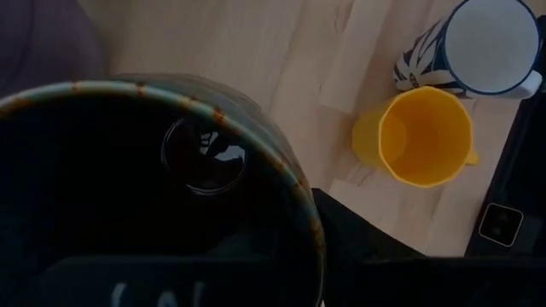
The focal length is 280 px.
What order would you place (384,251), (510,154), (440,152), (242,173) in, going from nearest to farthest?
(384,251), (242,173), (440,152), (510,154)

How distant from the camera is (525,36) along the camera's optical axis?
0.770 feet

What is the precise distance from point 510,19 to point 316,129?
0.198 meters

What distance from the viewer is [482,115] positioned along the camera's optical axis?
0.344m

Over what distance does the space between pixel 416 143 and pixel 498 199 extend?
0.461ft

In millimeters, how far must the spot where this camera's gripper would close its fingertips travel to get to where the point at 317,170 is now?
226

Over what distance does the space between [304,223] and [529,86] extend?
11.36 inches

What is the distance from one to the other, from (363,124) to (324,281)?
235mm

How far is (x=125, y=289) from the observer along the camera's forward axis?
0.114 feet

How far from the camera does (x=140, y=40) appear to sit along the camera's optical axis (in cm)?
30.8

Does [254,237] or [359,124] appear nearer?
[254,237]

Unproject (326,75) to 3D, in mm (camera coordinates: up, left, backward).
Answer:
(95, -61, -327)

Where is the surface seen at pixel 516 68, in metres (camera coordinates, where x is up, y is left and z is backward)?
(0.075, -0.207, -0.234)

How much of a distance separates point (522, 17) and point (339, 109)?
0.580 ft

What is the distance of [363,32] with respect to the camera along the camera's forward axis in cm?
32.8

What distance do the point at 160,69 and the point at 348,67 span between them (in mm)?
218

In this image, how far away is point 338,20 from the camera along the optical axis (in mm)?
325

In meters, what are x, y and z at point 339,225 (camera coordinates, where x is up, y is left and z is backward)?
(-0.019, -0.017, -0.074)

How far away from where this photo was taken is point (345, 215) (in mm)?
81

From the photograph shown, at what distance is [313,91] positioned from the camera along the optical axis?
32.7 centimetres

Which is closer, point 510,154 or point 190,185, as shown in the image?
point 190,185

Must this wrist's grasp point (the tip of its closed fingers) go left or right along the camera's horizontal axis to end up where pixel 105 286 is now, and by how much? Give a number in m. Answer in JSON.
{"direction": "left", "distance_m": 0.032}

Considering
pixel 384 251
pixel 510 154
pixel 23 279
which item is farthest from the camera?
pixel 510 154

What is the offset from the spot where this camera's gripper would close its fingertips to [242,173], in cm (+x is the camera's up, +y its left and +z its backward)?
(0.8, 3.0, -6.4)

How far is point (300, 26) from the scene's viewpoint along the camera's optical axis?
1.056 ft

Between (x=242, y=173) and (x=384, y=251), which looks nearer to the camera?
(x=384, y=251)

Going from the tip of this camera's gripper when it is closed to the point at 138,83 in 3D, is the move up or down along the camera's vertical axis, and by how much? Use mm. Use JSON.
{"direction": "up", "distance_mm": 37}
